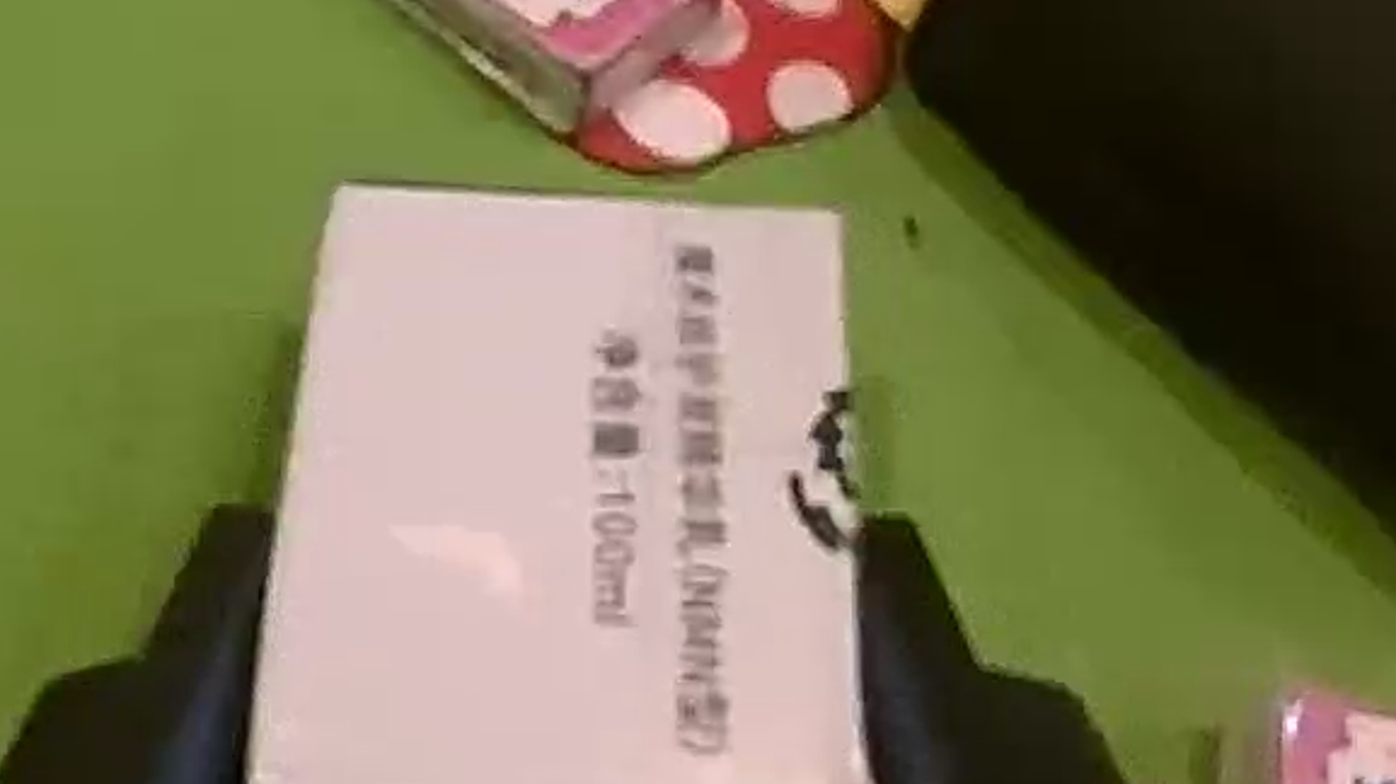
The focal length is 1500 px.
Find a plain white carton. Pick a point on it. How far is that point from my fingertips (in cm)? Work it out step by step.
Where the fingertips would meet: pixel (545, 589), depth ≈ 13.1 cm
Plain white carton: pixel (562, 533), depth ≈ 11.5 cm
Forward = object depth - fingertip depth = 11.5 - 13.1 = -1.6 cm
Right of the fingertips ≈ 0.1 cm
Down from the fingertips ≈ -0.9 cm
Straight-line distance = sqrt(forward^2 + right^2 + down^2) = sqrt((-1.6)^2 + 0.1^2 + (-0.9)^2) = 1.8 cm
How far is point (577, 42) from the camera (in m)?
0.171
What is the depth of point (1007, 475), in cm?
15.6
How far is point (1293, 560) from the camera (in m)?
0.152
